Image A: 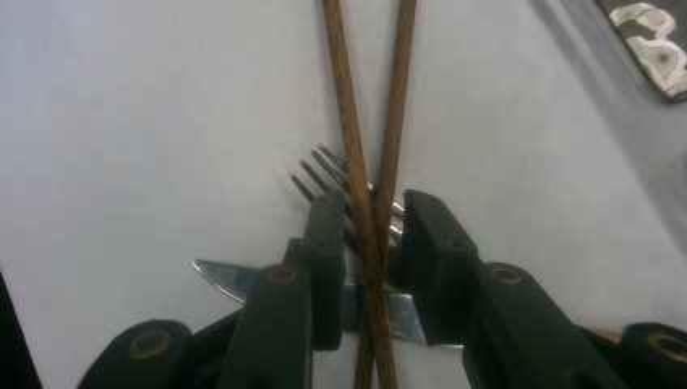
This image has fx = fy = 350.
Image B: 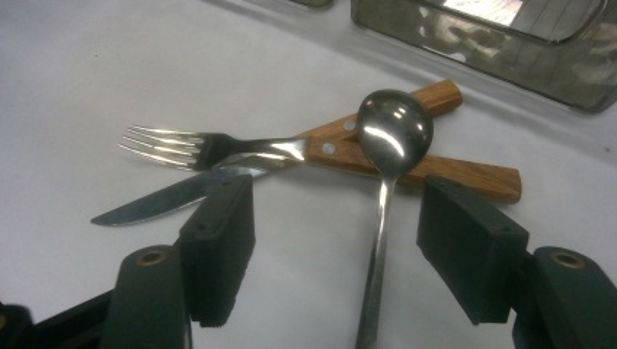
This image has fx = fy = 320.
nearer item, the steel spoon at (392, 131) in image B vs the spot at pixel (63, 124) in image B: steel spoon at (392, 131) in image B
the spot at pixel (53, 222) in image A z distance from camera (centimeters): 11.2
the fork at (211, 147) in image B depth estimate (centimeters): 17.3
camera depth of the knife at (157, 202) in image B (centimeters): 16.5
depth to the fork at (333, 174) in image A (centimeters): 12.5
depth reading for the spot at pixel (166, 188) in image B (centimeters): 16.8
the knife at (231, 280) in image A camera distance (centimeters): 11.3
